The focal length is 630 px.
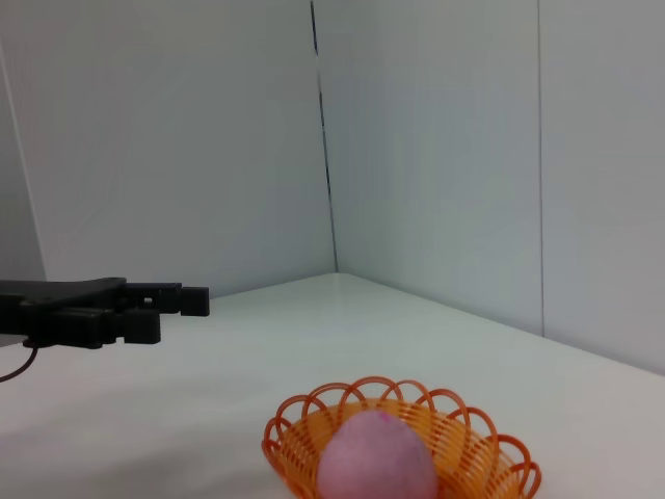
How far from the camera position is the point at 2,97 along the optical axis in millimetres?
726

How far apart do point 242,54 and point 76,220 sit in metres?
0.301

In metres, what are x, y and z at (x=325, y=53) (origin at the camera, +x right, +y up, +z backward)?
(-0.019, 0.272, -0.867)

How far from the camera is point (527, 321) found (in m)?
0.633

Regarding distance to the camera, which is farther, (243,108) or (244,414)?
(243,108)

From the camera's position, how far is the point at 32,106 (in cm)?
73.2

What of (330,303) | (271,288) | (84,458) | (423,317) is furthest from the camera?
(271,288)

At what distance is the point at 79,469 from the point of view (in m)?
0.442

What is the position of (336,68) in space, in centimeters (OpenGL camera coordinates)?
(-0.4, 24.7, -85.0)

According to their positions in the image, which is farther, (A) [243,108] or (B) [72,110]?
(A) [243,108]

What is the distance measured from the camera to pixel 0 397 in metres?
0.583

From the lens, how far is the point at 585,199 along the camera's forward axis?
54.5cm

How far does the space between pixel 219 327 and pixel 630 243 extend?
44.1 centimetres

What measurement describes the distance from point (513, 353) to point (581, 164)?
0.582 ft

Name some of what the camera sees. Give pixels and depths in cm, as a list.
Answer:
- peach [374,462]: 31.3 cm
- basket [481,448]: 36.5 cm

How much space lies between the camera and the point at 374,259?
860 mm

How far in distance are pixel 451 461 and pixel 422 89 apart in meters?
0.449

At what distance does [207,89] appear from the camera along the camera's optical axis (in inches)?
32.28
